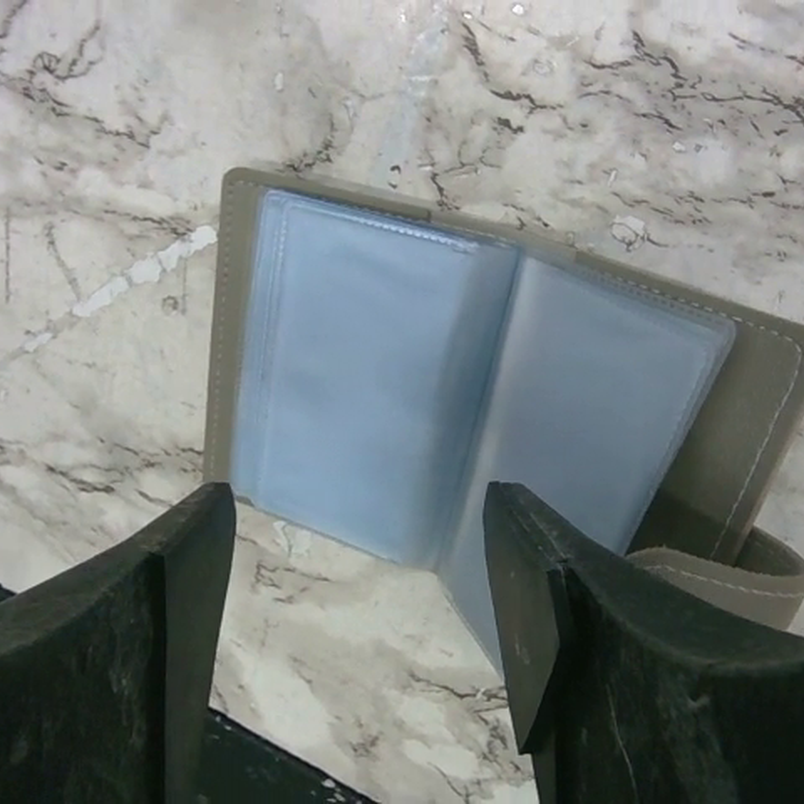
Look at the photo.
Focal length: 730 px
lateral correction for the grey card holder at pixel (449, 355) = right
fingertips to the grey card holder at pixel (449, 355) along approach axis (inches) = 1.7
